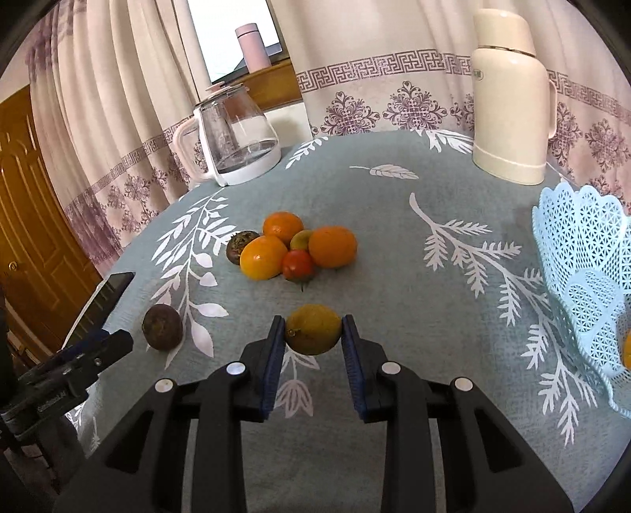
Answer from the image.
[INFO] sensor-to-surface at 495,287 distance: 14.3 centimeters
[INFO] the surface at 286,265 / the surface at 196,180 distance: 34.6 centimeters
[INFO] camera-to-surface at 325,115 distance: 48.0 centimeters
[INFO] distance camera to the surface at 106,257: 115.0 centimeters
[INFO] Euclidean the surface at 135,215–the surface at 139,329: 98.8 centimeters
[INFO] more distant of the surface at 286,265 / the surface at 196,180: The surface at 196,180
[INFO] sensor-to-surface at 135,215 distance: 90.2 centimeters
